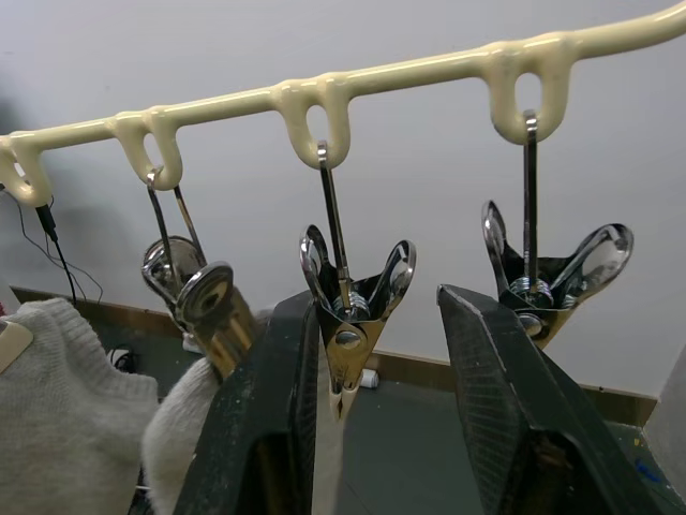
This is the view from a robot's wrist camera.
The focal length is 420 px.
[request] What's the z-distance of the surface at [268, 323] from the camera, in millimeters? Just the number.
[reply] 85
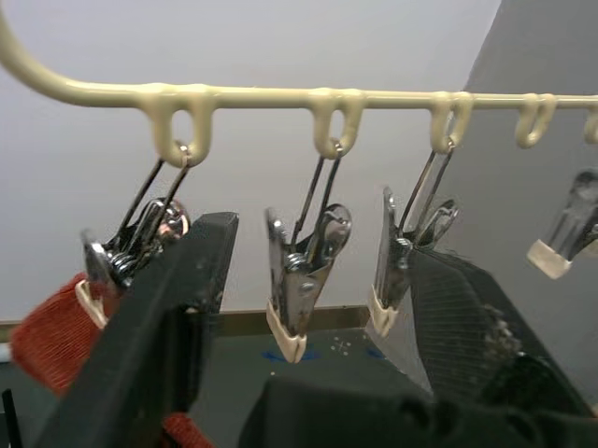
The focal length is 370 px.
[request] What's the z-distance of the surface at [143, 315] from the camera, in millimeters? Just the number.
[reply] 68
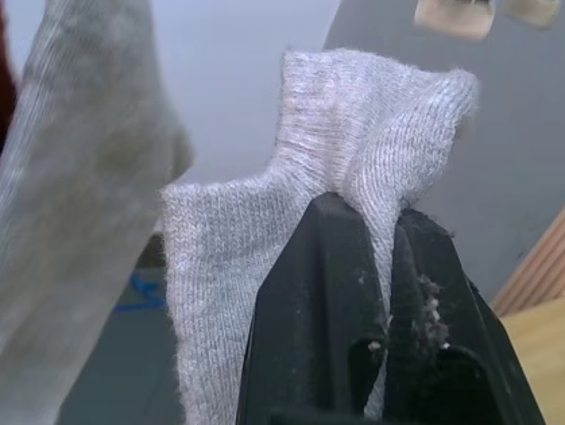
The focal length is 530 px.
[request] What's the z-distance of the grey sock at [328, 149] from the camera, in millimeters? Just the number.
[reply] 108
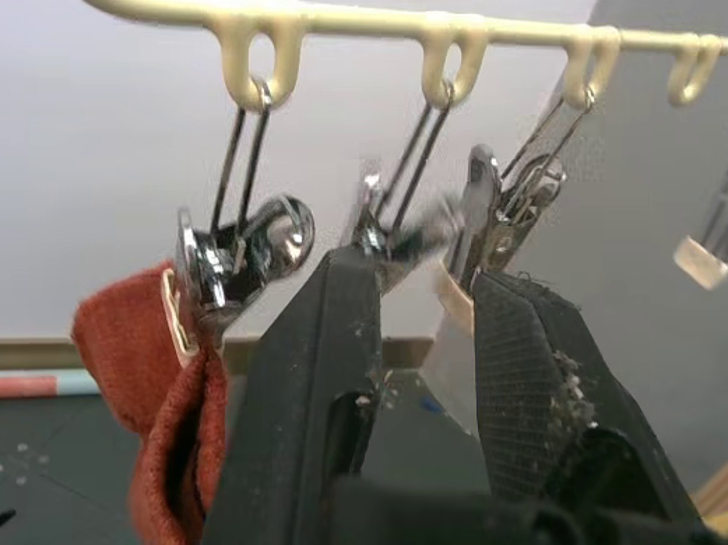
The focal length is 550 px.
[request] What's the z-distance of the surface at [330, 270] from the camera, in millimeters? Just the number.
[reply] 87
